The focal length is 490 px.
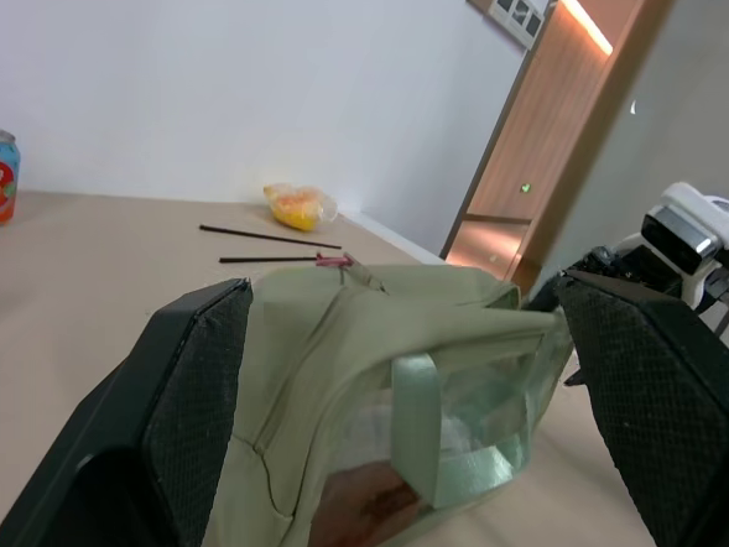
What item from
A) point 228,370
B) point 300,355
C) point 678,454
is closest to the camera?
point 678,454

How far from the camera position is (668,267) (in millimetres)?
327

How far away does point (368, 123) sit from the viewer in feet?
3.076

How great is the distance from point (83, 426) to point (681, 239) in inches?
13.46

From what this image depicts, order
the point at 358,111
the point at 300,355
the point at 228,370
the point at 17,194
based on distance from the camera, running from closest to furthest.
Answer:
the point at 228,370 < the point at 300,355 < the point at 17,194 < the point at 358,111

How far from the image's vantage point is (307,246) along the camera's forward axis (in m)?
0.750

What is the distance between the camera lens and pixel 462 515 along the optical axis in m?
0.341

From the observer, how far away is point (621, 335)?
0.078 meters

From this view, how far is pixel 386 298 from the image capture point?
0.759 feet

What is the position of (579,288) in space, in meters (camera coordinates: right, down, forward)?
(0.042, 0.003, 0.095)

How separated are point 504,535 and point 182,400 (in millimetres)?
339

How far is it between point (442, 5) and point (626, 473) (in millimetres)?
1014

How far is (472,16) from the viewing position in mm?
1003

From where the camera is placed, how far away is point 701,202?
0.308 meters

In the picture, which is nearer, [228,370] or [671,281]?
[228,370]

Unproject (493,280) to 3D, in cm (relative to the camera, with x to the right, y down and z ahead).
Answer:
(8.2, 0.4, 30.8)

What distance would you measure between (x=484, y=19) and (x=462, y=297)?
96.0 centimetres

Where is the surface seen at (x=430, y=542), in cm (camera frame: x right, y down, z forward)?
(4.2, 17.0, 30.6)

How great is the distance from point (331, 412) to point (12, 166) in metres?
0.465

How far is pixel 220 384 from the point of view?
8.3 cm

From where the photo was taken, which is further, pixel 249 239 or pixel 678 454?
pixel 249 239

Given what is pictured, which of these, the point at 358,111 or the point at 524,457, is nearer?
the point at 524,457

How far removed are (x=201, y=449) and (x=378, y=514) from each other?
0.221m
